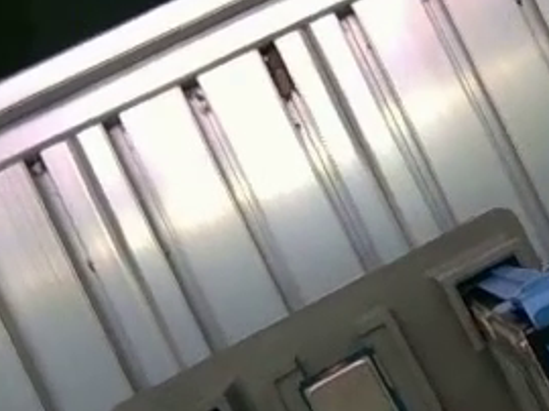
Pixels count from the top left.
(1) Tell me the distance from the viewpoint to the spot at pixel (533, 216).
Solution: It's roughly 14.4in from the lens.
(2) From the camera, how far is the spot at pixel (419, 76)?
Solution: The spot at pixel (419, 76) sits about 14.7in away.
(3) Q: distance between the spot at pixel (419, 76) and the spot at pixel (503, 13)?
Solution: Straight line: 2.0in.
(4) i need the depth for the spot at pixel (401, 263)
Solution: That's 14.3in.
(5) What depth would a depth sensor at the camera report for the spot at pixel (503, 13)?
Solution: It's 14.6in away.
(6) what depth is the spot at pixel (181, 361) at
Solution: The camera is 15.0in from the spot at pixel (181, 361).
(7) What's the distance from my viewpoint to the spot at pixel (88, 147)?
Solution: Roughly 15.4in.
